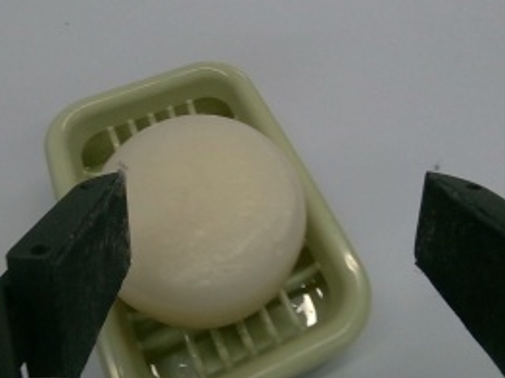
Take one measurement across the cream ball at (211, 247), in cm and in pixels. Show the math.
Real size ≈ 7.0 cm
Endpoints: (196, 116), (221, 324)
Size in pixels = √((221 - 196)² + (324 - 116)²) = 209 px
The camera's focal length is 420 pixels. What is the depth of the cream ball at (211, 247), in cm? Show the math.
Distance from the camera = focal length · real size / size in pixels = 420 · 7.0 / 209 = 14.1 cm
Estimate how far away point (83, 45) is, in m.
0.223
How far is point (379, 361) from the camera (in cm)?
14.8
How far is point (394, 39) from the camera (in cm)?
22.4
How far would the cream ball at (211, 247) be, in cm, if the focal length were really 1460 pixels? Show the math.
Distance from the camera = focal length · real size / size in pixels = 1460 · 7.0 / 209 = 48.9 cm
